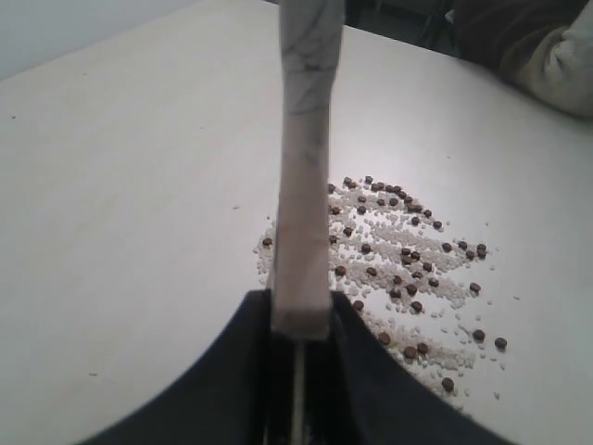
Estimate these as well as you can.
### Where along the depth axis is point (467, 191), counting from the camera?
46.5 cm

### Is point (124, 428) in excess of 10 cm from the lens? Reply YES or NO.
NO

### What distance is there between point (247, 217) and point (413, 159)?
21.7 cm

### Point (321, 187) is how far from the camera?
9.4 cm

